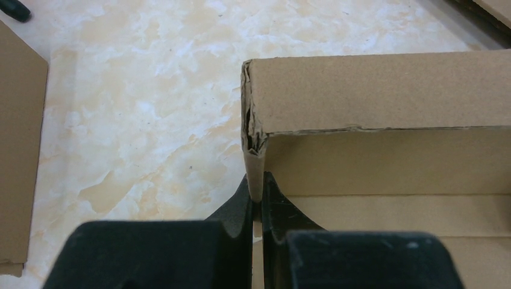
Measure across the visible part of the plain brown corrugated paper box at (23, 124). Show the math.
True size: about 18.0 cm
Endpoints: (23, 42), (23, 262)
Size in pixels = 262 - 42 = 220 px
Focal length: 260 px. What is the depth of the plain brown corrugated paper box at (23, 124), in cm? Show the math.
Distance from the camera = focal length * true size / size in pixels = 260 * 18.0 / 220 = 21.3 cm
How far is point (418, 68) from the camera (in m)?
0.09
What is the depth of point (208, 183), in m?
0.20
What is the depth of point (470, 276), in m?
0.17
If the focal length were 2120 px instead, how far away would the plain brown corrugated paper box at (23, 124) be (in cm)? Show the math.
Distance from the camera = focal length * true size / size in pixels = 2120 * 18.0 / 220 = 173.5 cm
